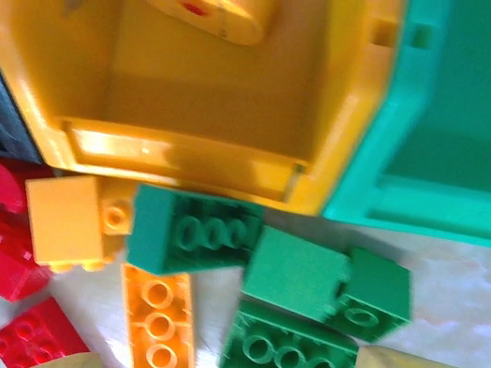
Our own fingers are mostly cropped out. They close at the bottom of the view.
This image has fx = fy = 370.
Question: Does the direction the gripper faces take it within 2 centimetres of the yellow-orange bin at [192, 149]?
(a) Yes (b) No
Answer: b

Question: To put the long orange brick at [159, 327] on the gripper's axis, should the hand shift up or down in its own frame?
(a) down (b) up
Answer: a

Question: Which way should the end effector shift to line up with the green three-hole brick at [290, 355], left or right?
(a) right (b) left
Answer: a

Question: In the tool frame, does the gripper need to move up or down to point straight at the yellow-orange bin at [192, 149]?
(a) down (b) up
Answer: b

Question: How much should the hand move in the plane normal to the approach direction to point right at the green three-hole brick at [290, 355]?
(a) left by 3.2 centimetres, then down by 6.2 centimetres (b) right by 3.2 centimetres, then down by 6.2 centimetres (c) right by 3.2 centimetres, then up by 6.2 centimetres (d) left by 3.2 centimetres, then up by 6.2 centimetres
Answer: b

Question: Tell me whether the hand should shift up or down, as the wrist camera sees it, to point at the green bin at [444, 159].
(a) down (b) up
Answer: b

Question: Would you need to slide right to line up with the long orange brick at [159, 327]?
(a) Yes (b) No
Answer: b

